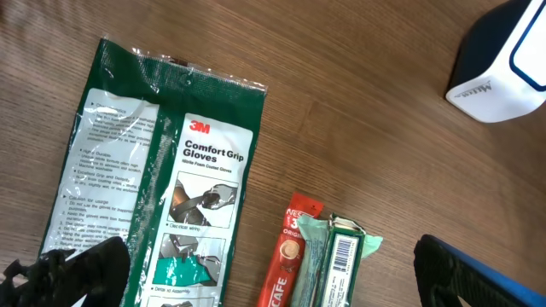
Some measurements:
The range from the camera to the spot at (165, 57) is 0.229 m.
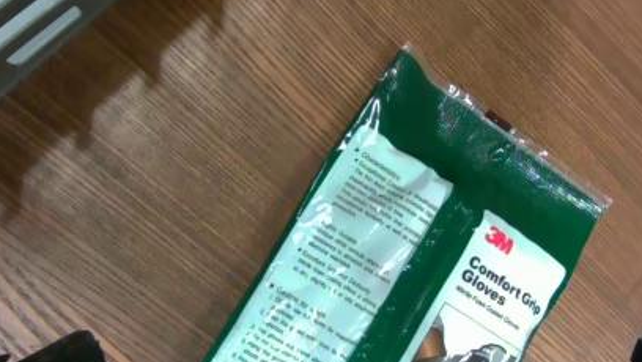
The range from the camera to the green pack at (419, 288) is 0.223 m.
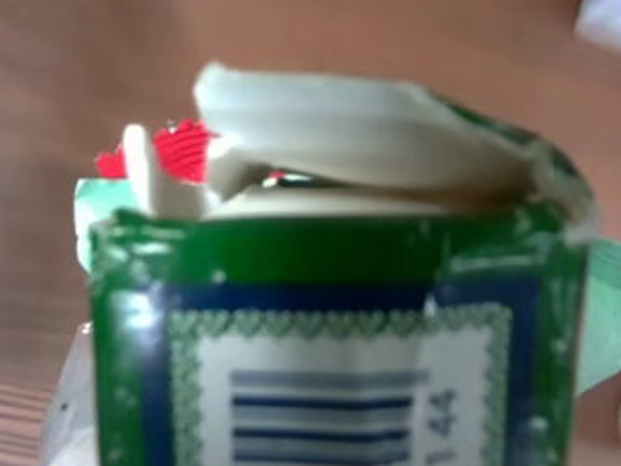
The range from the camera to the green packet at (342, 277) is 0.054 m.
